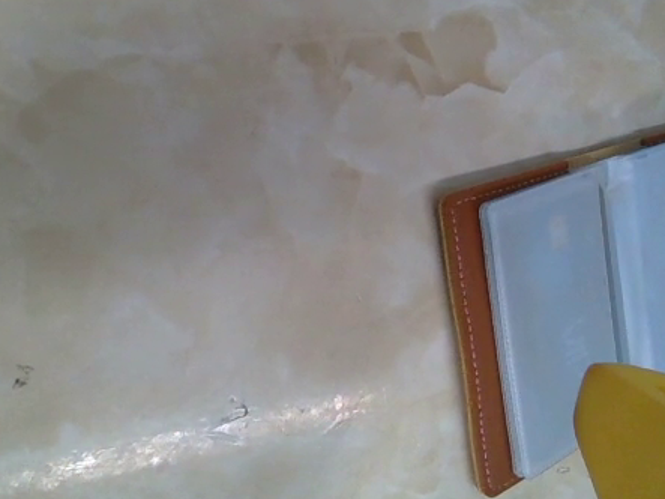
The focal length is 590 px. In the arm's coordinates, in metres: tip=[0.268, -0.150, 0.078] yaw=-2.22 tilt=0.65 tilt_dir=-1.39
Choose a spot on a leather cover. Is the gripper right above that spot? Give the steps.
Leather cover: at (458, 211)
Going straight down, the gripper lands at: (164, 309)
Gap right in the picture ≈ 0.093 m
Gap up in the picture ≈ 0.024 m
Picture right, in the arm's axes = (cos(yaw), sin(yaw)) = (cos(-2.22), sin(-2.22)) = (-0.605, -0.797)
Picture up, in the arm's axes = (-sin(yaw), cos(yaw)) = (0.797, -0.605)
Move = gap right * picture right + gap up * picture up = 0.093 * (-0.605, -0.797) + 0.024 * (0.797, -0.605) = (-0.037, -0.089) m
Goal = tip + move = (0.268, -0.150) + (-0.037, -0.089) = (0.231, -0.239) m
Length of the move = sqrt((-0.037)^2 + (-0.089)^2) = 0.096 m
Lined up (within 0.02 m)? 0.096 >= 0.02, so no
